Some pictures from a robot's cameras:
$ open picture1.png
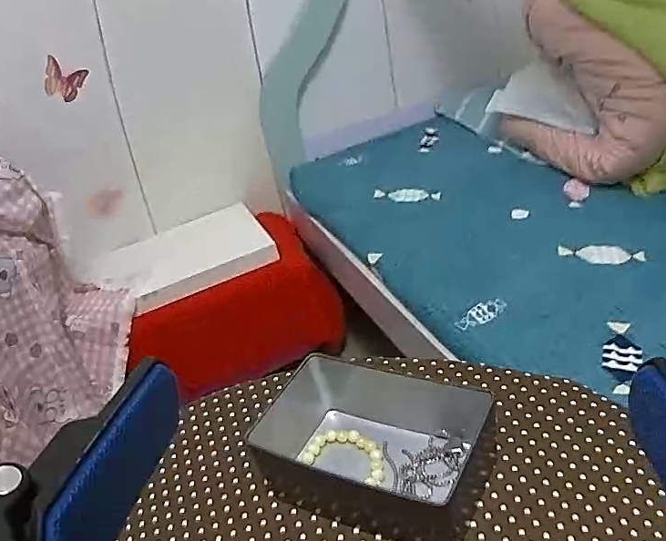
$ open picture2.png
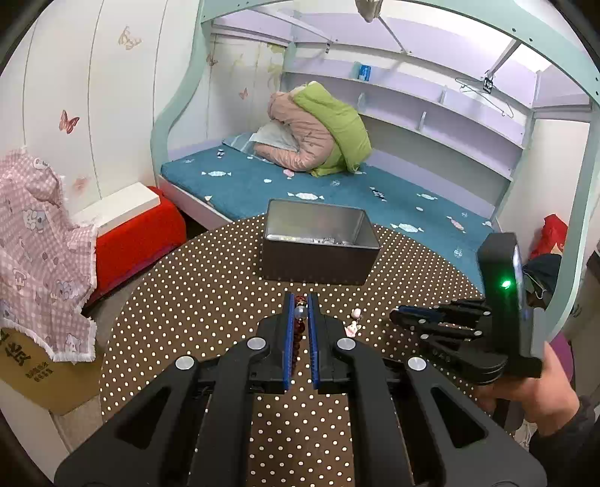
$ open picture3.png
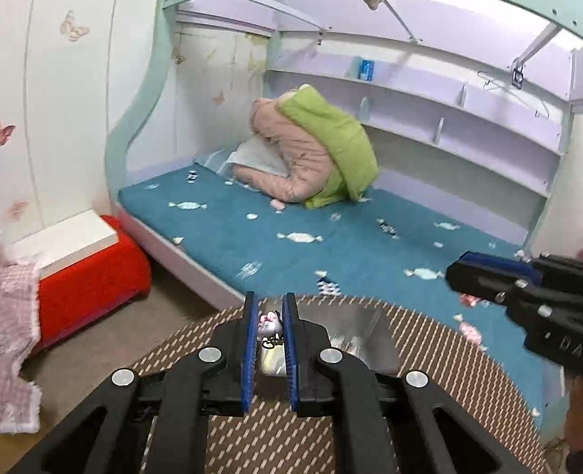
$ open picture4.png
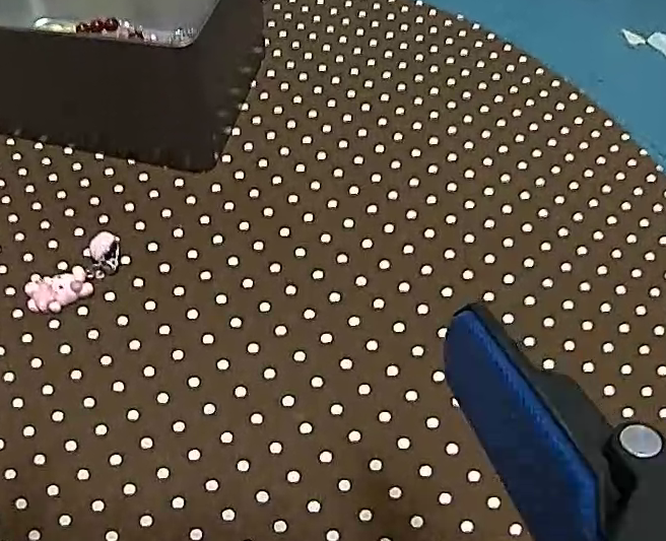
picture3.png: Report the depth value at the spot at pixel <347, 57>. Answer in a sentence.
The distance between the lens and the spot at pixel <347, 57> is 143 centimeters.
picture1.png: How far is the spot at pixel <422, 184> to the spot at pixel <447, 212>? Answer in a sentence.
The distance from the spot at pixel <422, 184> to the spot at pixel <447, 212> is 16 centimeters.
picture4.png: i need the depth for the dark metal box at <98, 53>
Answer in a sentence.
In camera coordinates, the dark metal box at <98, 53> has a depth of 22 centimeters.
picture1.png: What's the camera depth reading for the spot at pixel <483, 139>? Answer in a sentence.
The estimated depth of the spot at pixel <483, 139> from the camera is 154 centimeters.
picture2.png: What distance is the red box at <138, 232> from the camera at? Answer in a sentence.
The estimated depth of the red box at <138, 232> from the camera is 92 centimeters.
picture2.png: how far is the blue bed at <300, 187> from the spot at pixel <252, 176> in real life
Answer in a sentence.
The spot at pixel <252, 176> and the blue bed at <300, 187> are 27 centimeters apart.
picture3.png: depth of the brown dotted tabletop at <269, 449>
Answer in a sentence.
The distance from the camera to the brown dotted tabletop at <269, 449> is 22 centimeters.
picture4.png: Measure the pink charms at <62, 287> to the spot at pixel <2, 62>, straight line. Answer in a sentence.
The vector from the pink charms at <62, 287> to the spot at pixel <2, 62> has a length of 10 centimeters.
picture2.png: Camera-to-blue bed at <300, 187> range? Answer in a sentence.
The camera is separated from the blue bed at <300, 187> by 117 centimeters.
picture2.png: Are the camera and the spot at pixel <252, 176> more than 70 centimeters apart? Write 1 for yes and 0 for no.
1
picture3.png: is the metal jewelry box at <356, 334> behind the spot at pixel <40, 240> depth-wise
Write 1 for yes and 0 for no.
0
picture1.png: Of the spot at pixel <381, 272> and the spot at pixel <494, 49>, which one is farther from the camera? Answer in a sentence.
Of the two, the spot at pixel <494, 49> and the spot at pixel <381, 272>, the farther is the spot at pixel <494, 49>.
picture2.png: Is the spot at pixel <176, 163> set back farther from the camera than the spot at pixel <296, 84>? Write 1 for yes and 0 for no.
0
